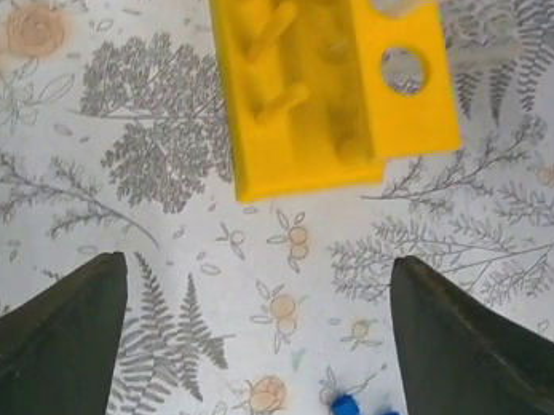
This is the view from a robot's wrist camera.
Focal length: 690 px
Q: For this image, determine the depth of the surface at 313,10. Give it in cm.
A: about 34.9 cm
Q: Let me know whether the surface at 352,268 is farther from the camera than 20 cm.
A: yes
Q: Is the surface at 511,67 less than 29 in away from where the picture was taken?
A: yes
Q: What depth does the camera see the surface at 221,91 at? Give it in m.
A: about 0.351 m
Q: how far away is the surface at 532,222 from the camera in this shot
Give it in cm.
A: about 38.9 cm
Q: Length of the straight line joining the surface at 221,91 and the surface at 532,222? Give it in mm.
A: about 190 mm
